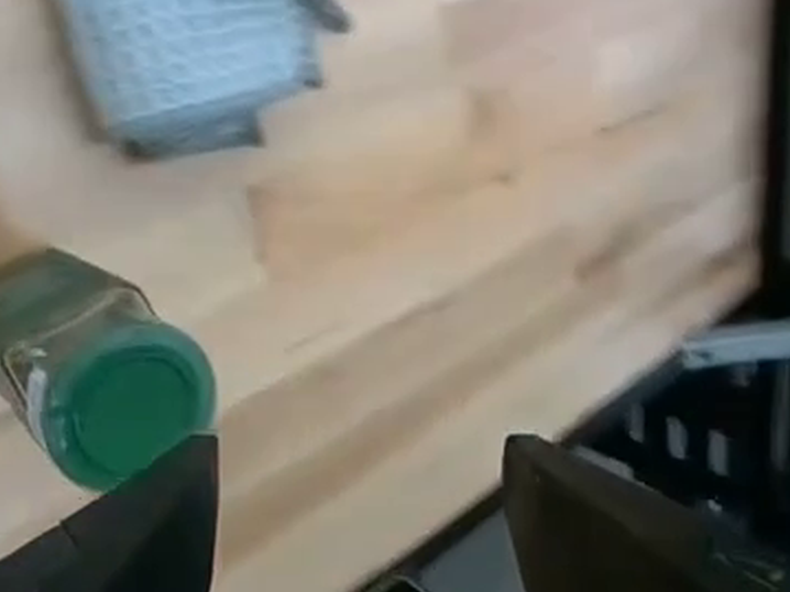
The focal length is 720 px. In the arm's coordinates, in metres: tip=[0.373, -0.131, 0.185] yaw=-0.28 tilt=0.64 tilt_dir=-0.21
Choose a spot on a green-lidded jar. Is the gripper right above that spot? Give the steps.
Green-lidded jar: at (104, 377)
Going straight down, the gripper lands at: (140, 335)
Offset right in the picture ≈ -0.010 m
Offset up in the picture ≈ -0.008 m
Picture right, in the arm's axes = (cos(yaw), sin(yaw)) = (cos(-0.28), sin(-0.28)) = (0.961, -0.276)
Picture up, in the arm's axes = (-sin(yaw), cos(yaw)) = (0.276, 0.961)
Move = offset right * picture right + offset up * picture up = -0.010 * (0.961, -0.276) + (-0.008) * (0.276, 0.961) = (-0.012, -0.005) m
Goal = tip + move = (0.373, -0.131) + (-0.012, -0.005) = (0.361, -0.136) m
Length of the move = sqrt((-0.012)^2 + (-0.005)^2) = 0.013 m
Lined up (within 0.02 m)? 0.013 < 0.02, so yes
